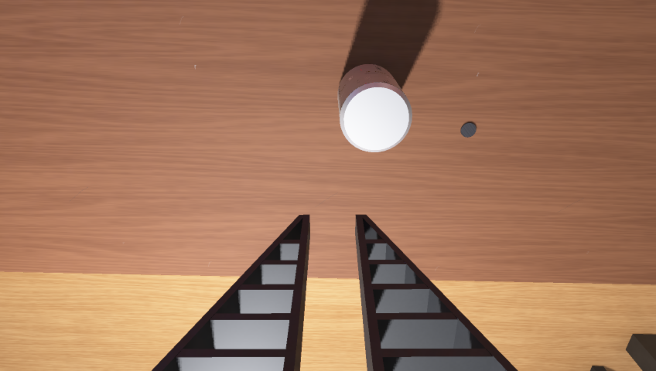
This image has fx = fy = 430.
In the real scene, the spot at (x=499, y=11) and the coin seen at (x=468, y=130) are separated by 14.3 cm, point to point.
Relative to the camera, the coin seen at (x=468, y=130) sits at a depth of 55.1 cm.
The spot at (x=183, y=97) lies at roughly 53.3 cm from the camera.
Measured from the camera, the spot at (x=500, y=68) is 51.9 cm away.
